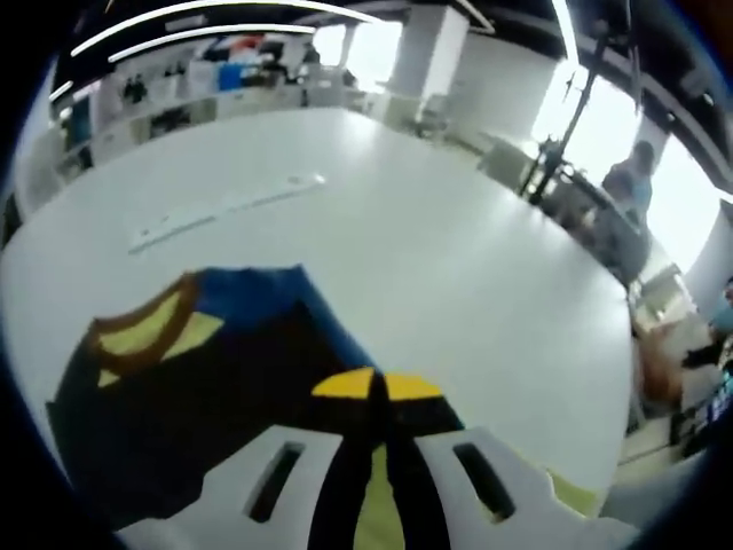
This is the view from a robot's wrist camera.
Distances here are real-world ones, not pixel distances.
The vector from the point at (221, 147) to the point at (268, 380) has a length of 49.8 cm.
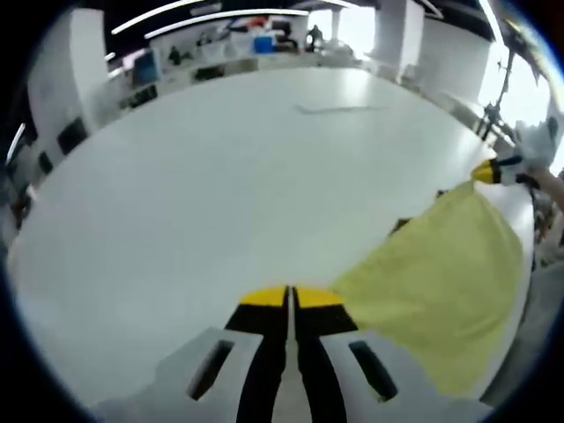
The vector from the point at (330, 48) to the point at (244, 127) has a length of 243.3 cm.
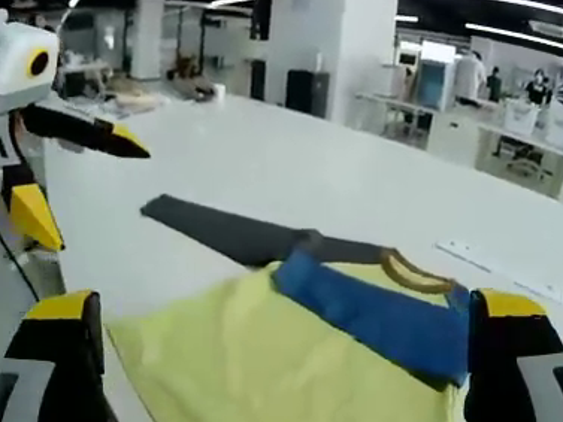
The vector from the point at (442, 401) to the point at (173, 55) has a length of 741.7 cm.
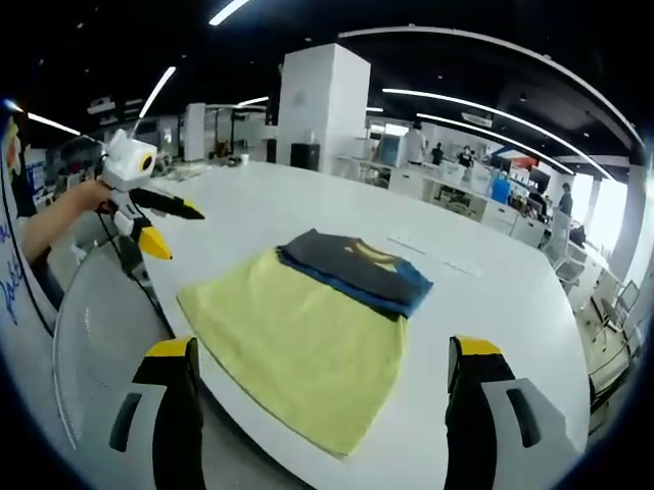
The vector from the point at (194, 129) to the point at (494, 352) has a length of 718.6 cm.
